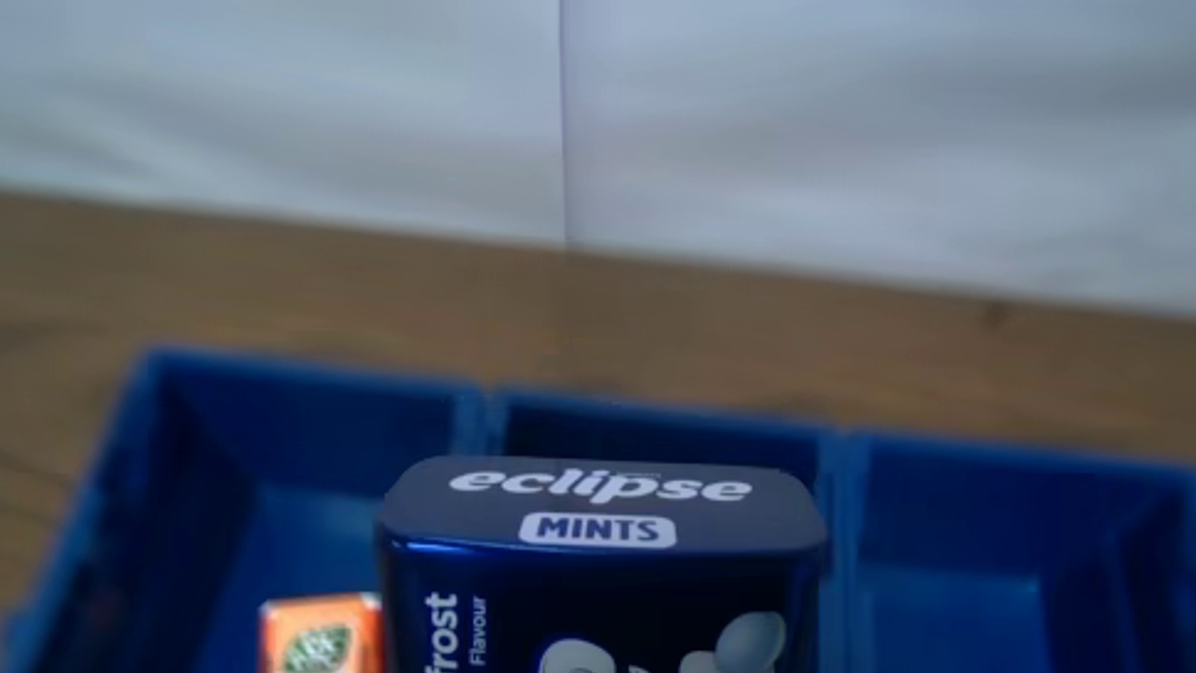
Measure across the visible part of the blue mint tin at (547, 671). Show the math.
Actual span ≈ 3.5 cm
Endpoints: (393, 671), (790, 671)
Apparent span = 790 - 393 = 397 px
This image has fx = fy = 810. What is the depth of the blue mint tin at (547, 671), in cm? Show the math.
Distance from the camera = focal length * actual span / apparent span = 810 * 3.5 / 397 = 7.1 cm
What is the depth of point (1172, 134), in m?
0.27
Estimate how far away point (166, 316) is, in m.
0.34
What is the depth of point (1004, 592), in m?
0.28
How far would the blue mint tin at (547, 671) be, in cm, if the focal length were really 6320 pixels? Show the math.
Distance from the camera = focal length * actual span / apparent span = 6320 * 3.5 / 397 = 55.7 cm
